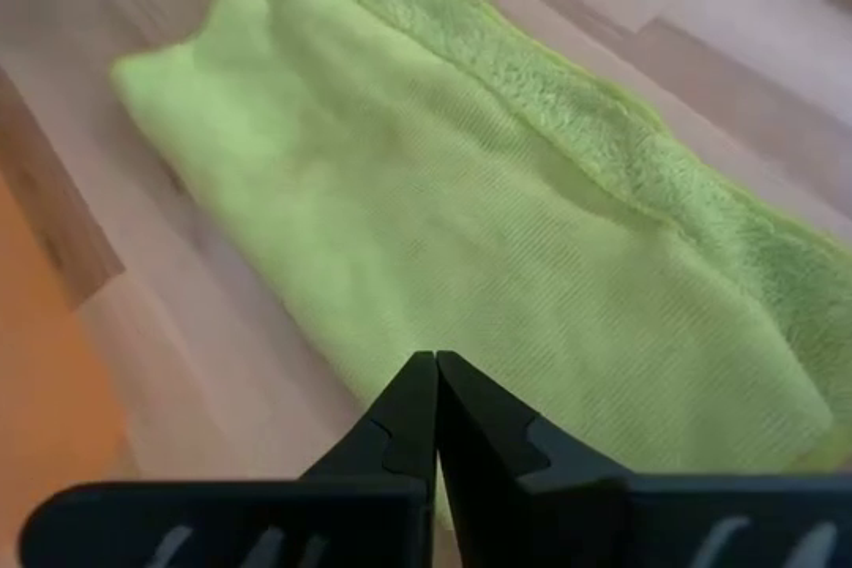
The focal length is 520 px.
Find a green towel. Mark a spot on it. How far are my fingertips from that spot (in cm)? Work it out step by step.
Where the fingertips would meet: pixel (439, 374), depth ≈ 10.9 cm
Green towel: pixel (508, 237), depth ≈ 20.0 cm
Ahead = object depth - fingertip depth = 20.0 - 10.9 = 9.1 cm
Right of the fingertips ≈ 3.6 cm
Down from the fingertips ≈ -3.8 cm
Straight-line distance = sqrt(ahead^2 + right^2 + down^2) = sqrt(9.1^2 + 3.6^2 + (-3.8)^2) = 10.5 cm
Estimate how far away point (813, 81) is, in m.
0.200
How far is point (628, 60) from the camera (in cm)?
21.7
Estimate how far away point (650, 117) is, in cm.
20.7
